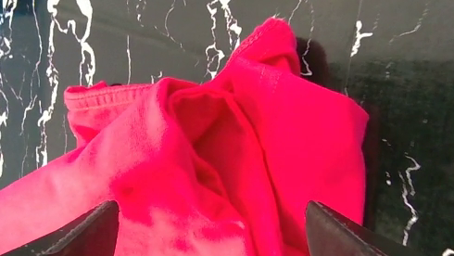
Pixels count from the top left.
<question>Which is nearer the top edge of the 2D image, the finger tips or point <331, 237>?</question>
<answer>the finger tips</answer>
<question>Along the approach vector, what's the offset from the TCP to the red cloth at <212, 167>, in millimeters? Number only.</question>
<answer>25</answer>
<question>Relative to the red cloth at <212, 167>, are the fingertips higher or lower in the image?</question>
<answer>lower</answer>
